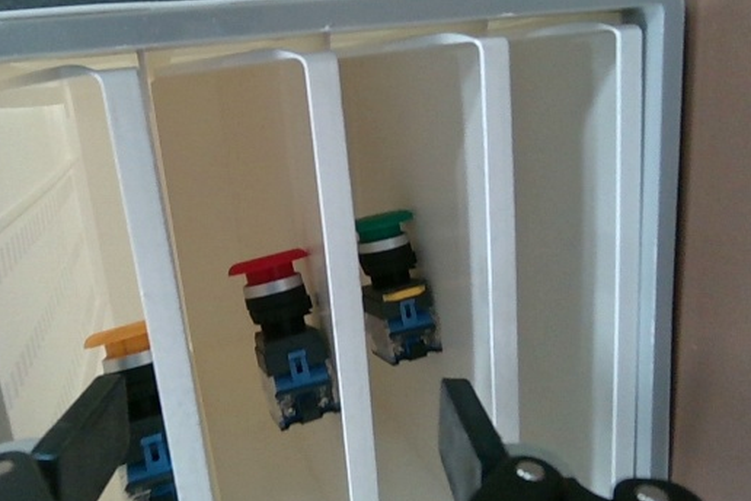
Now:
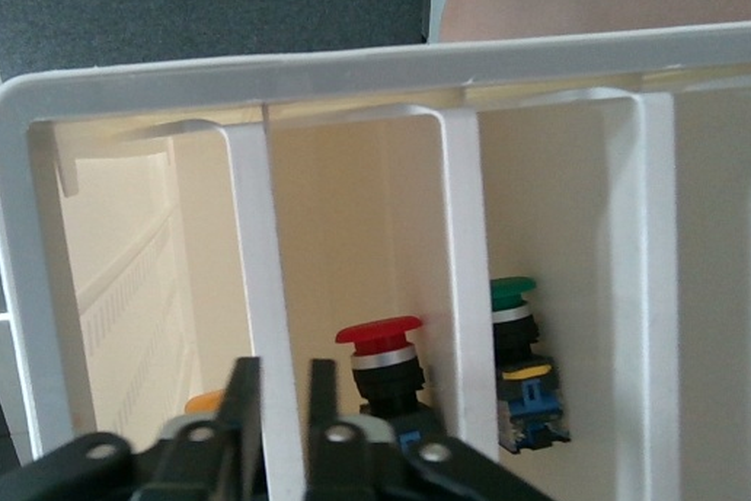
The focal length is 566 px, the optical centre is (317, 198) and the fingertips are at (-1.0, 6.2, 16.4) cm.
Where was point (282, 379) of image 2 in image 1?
[169, 307]
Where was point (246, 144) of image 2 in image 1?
[121, 89]
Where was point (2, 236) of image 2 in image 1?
out of view
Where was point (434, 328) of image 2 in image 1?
[318, 258]
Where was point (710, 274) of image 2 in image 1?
[555, 202]
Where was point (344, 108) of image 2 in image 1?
[220, 54]
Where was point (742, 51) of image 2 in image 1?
[565, 2]
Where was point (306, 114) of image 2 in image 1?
[186, 60]
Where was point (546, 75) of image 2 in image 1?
[398, 21]
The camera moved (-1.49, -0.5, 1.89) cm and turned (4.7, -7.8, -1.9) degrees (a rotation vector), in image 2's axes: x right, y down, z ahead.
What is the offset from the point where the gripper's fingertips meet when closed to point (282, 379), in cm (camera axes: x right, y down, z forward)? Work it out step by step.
In image 1: (169, 307)
Lens distortion: small
Without the rotation = (169, 307) rotated by (-4.7, 7.8, 1.9) degrees = (243, 349)
Shift in x = 243 - 282 = -39 px
Pixels from centre = 243 - 317 = -74 px
Depth = (focal length * move right - pixels from centre * move ahead) / shift = (566 * (-1.49) - (-74) * 1.89) / (-39) = (-843.34 - (-139.86)) / (-39) = -703.48 / (-39) = 18.0 cm
Right of the camera = (x - centre x) * depth / focal length = (282 - 317) * 18.0 / 566 = -1.1 cm
Down from the camera = (y - centre y) * depth / focal length = (379 - 198) * 18.0 / 566 = 5.8 cm
Offset = (right, down, depth) - fingertips = (-1.1, 5.8, 18.0) - (-1.0, 6.2, 16.4) = (-0.1, -0.4, 1.6) cm
Between the fingers? no
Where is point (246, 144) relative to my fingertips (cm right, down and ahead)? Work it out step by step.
In image 1: (121, 89)
Lens distortion: small
Without the rotation = (121, 89) rotated by (-4.7, 7.8, 1.9) degrees = (209, 135)
Shift in x = 209 - 246 = -37 px
Pixels from centre = 209 - 317 = -108 px
Depth = (focal length * move right - pixels from centre * move ahead) / shift = (566 * (-1.49) - (-108) * 1.89) / (-37) = (-843.34 - (-204.12)) / (-37) = -639.22 / (-37) = 17.3 cm
Right of the camera = (x - centre x) * depth / focal length = (246 - 317) * 17.3 / 566 = -2.2 cm
Down from the camera = (y - centre y) * depth / focal length = (144 - 198) * 17.3 / 566 = -1.7 cm
Offset = (right, down, depth) - fingertips = (-2.2, -1.7, 17.3) - (-1.0, 6.2, 16.4) = (-1.2, -7.9, 0.9) cm
Between the fingers? no
